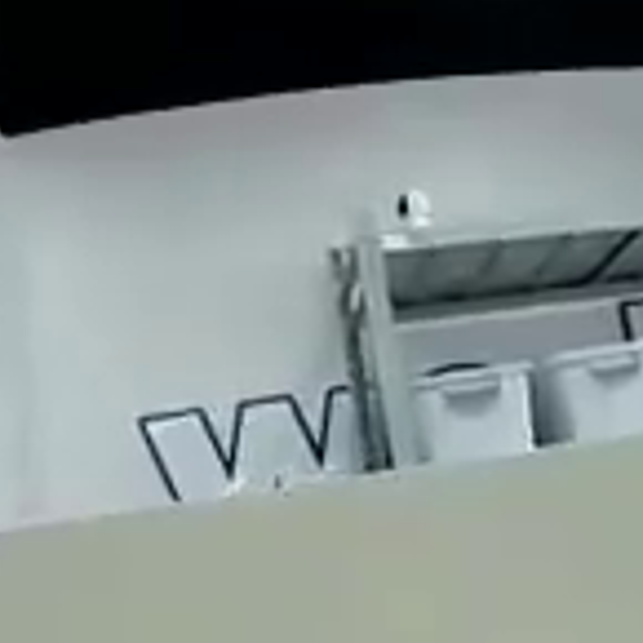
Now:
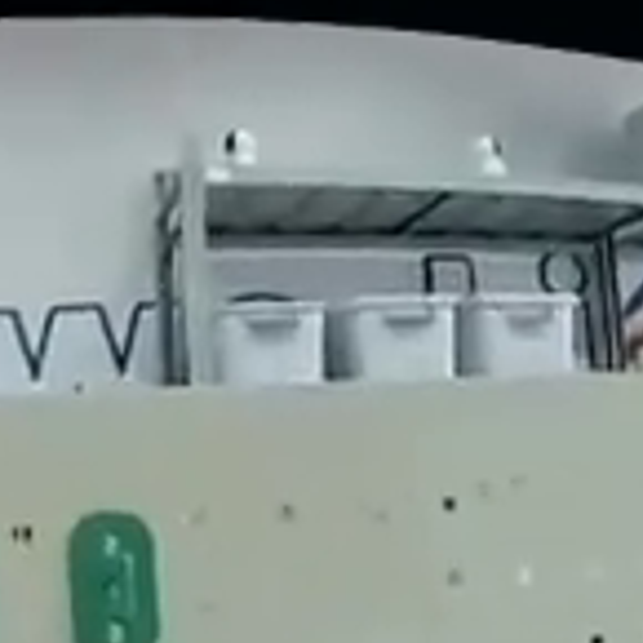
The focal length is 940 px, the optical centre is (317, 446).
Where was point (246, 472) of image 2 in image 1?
[572, 624]
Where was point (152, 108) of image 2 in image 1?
[317, 183]
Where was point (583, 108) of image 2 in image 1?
out of view
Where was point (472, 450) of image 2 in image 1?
out of view
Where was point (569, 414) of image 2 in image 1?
out of view
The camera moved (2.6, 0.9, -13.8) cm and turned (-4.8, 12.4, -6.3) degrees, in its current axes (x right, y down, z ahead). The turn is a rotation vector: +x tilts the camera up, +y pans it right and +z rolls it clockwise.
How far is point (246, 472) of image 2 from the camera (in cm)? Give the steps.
Same point in image 1: (572, 624)
Lens distortion: too large to triangulate
Depth ≈ 27.5 cm
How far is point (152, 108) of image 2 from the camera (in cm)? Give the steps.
Same point in image 1: (317, 183)
Lens distortion: too large to triangulate
Depth ≈ 271.3 cm
